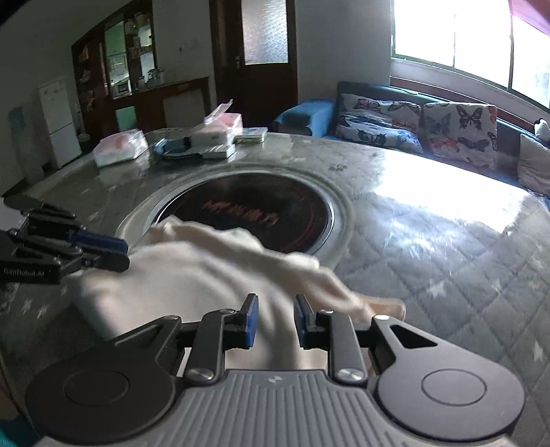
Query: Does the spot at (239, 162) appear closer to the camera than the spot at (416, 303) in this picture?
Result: no
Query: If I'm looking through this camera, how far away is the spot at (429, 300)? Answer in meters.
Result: 0.202 metres
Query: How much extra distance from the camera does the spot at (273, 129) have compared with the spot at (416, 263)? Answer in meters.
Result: 1.155 metres
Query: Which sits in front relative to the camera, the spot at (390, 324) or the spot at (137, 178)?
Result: the spot at (390, 324)
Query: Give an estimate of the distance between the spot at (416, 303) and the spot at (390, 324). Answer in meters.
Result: 0.153 metres
